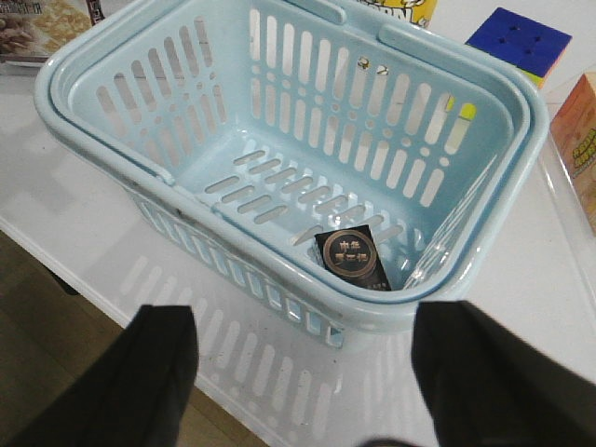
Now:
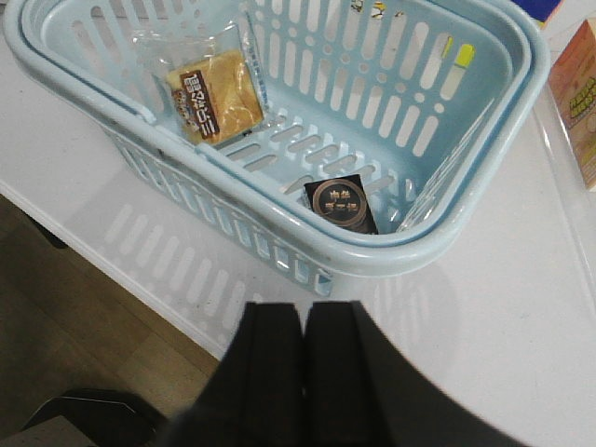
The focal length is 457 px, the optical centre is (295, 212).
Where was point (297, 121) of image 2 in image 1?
[307, 173]
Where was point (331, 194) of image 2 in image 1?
[341, 244]
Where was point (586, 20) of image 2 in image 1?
[584, 75]
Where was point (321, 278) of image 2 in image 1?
[333, 330]
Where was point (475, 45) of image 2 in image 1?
[476, 104]
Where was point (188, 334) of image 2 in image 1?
[200, 387]
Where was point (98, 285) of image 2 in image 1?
[108, 332]
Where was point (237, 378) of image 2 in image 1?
on the gripper
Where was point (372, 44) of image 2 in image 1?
[377, 102]
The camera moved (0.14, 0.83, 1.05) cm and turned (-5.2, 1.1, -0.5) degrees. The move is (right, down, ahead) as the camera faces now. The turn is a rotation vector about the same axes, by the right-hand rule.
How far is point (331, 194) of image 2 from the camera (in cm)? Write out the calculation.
Match in image 1: (341, 244)
Lens distortion: small
Corrected for the turn = (341, 244) rotated by (5.2, -1.1, 0.5) degrees = (332, 203)
Shift in y = 203 − 194 = 9 px, too small to triangulate
Depth ≈ 41.1 cm
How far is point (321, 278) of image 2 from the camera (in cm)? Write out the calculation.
Match in image 1: (333, 330)
Lens distortion: small
Corrected for the turn = (333, 330) rotated by (5.2, -1.1, 0.5) degrees = (323, 287)
Shift in y = 287 − 278 = 9 px, too small to triangulate
Depth ≈ 35.1 cm
